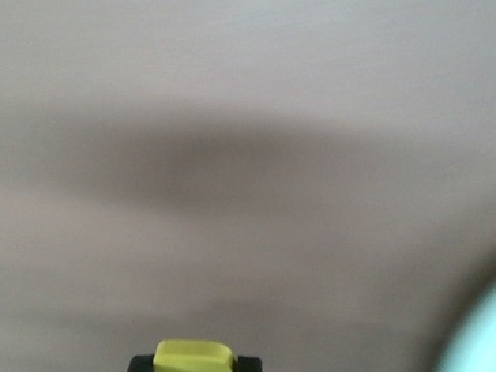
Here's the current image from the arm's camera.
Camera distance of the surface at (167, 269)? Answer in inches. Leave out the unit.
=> 8.2
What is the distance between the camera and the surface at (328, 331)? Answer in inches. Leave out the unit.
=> 8.4
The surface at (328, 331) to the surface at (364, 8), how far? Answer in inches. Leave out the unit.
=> 4.9
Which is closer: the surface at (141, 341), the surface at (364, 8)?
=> surface at (364, 8)
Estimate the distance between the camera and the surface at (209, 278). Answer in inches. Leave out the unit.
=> 8.3
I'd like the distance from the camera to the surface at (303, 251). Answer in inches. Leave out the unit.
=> 8.2
